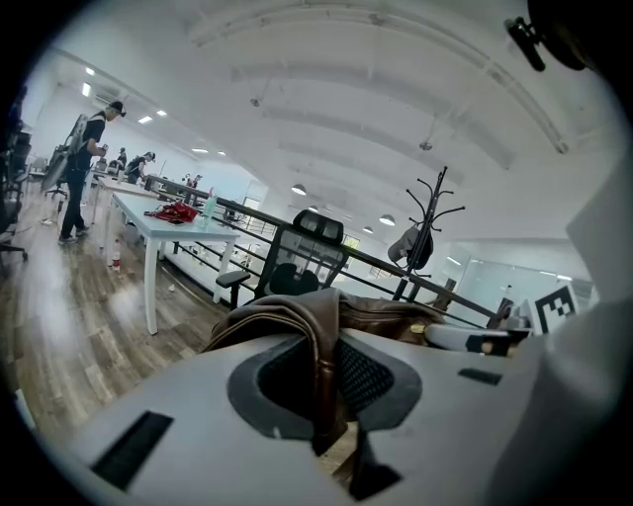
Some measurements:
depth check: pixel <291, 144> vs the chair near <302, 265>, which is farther The more distant is pixel <291, 144>.
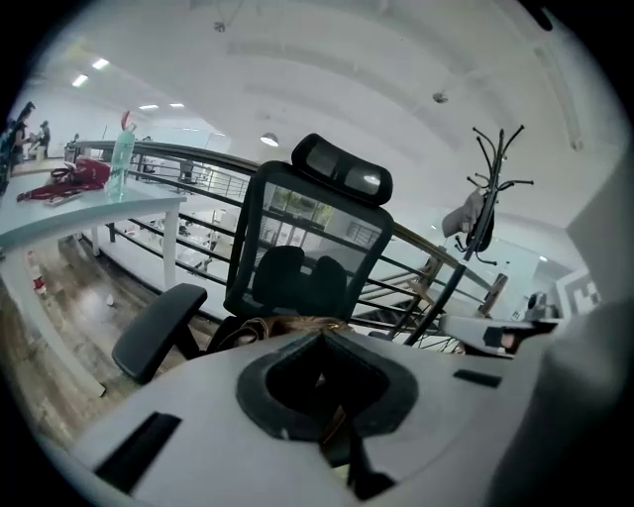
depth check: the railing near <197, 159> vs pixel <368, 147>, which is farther The more distant is pixel <368, 147>.
